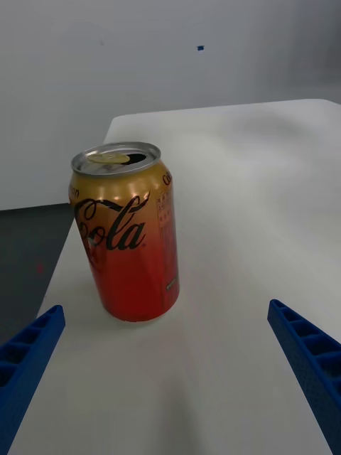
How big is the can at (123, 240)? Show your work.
Physical span ≈ 12.6 cm
Edges: (117, 142), (129, 321)
Span in pixels = sqrt((129 - 117)^2 + (321 - 142)^2) = 179 px
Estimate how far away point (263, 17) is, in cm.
130.8
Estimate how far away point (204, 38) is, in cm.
133.9
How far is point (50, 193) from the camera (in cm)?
173.0
